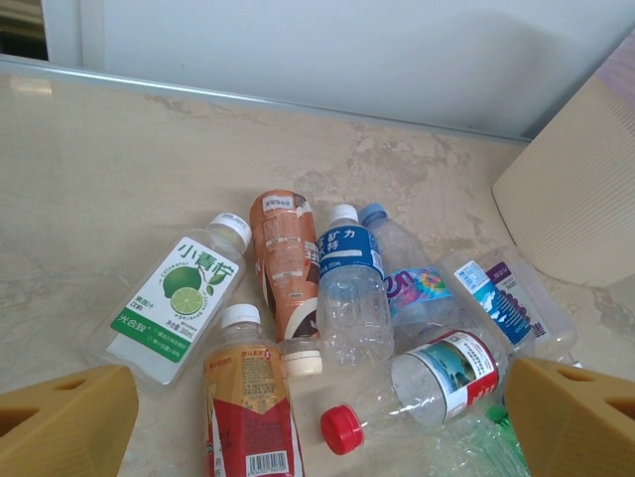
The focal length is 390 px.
> need width of the label @ (164, 317)
Measure in centimeters. Roughly is fine.
5 cm
> How wide is the red cap @ (342, 432) where the fingers would close on it (centimeters)? Roughly is fine.
3 cm
> How long is the label @ (164, 317) (centimeters)? Roughly is fine.
9 cm
> please estimate depth for the lime-labelled bottle @ (151, 333)
Measure in centimeters. Roughly is fine.
26 cm
> What's the distance to the label @ (164, 317) from the camera position (centimeters)? Roughly is fine.
27 cm
